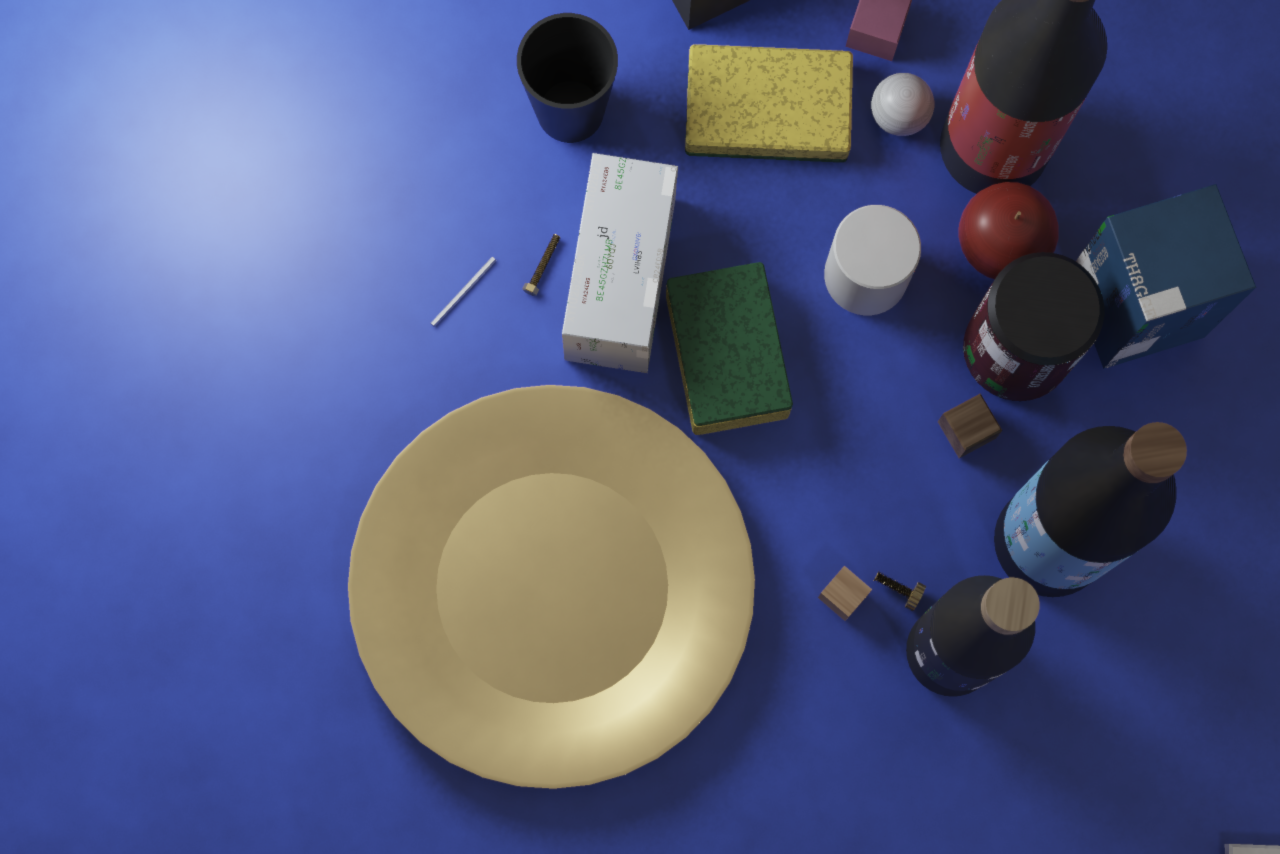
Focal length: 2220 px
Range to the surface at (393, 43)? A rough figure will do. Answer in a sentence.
That's 1.5 m.
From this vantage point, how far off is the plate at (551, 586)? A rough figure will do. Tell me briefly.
Around 1.5 m.
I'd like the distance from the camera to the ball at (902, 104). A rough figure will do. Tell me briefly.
Roughly 1.5 m.
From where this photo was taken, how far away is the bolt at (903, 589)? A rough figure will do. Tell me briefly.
Roughly 1.5 m.
